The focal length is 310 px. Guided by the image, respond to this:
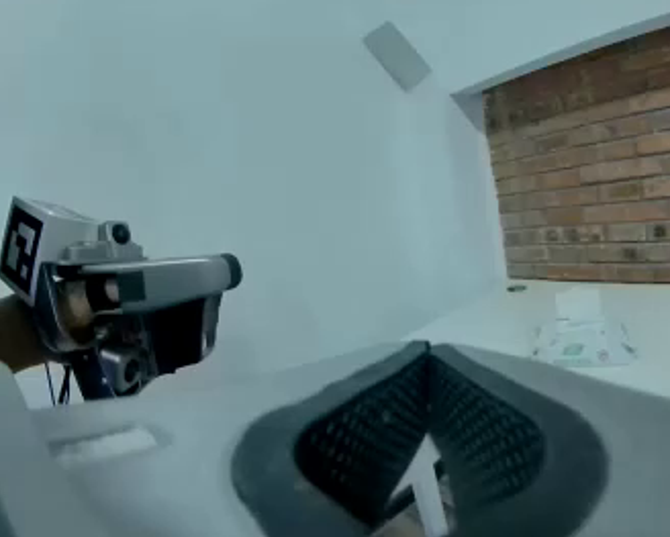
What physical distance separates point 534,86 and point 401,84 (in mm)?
454

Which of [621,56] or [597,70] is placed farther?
[597,70]

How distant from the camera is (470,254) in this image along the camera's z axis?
93.2 cm

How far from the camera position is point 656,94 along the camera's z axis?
42.3 centimetres

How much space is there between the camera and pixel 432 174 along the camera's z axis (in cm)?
91.7

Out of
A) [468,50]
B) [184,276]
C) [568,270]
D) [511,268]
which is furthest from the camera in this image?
[511,268]

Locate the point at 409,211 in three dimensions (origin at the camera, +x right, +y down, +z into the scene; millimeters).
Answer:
(235, -180, 961)

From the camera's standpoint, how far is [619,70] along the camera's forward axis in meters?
0.48

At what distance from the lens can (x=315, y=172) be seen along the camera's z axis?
2.751 feet

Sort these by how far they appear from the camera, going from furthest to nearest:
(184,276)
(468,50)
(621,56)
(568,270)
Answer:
(568,270)
(468,50)
(621,56)
(184,276)

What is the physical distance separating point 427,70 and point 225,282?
952 mm

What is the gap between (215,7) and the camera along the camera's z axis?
678 mm

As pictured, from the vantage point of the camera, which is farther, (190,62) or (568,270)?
(568,270)

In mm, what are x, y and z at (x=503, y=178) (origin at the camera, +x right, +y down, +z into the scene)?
(569, -296, 916)

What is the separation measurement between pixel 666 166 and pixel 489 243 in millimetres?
605

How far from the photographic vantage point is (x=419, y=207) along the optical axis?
0.97m

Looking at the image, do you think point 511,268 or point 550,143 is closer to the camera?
point 550,143

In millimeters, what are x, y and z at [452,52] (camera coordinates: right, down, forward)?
(348, -691, 781)

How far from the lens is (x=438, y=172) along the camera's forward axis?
0.90 meters

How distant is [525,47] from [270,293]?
951mm

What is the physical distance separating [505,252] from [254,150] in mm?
882

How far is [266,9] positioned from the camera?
2.371 feet

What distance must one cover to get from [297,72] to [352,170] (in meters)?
0.33
